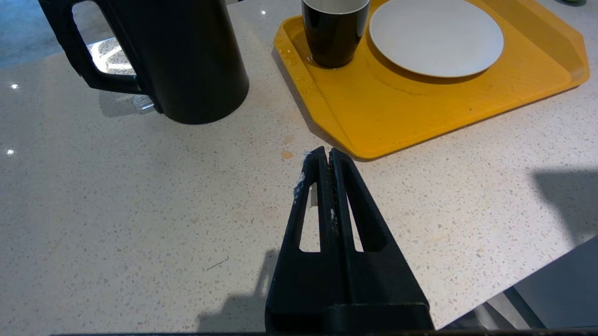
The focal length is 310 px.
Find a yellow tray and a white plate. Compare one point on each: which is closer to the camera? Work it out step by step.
Yellow tray: pixel (380, 106), depth ≈ 42.0 cm
White plate: pixel (439, 38), depth ≈ 47.3 cm
Comparison: 42.0 < 47.3
Closer to the camera: yellow tray
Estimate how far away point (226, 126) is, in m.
0.413
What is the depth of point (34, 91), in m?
0.462
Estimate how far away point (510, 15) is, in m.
0.501
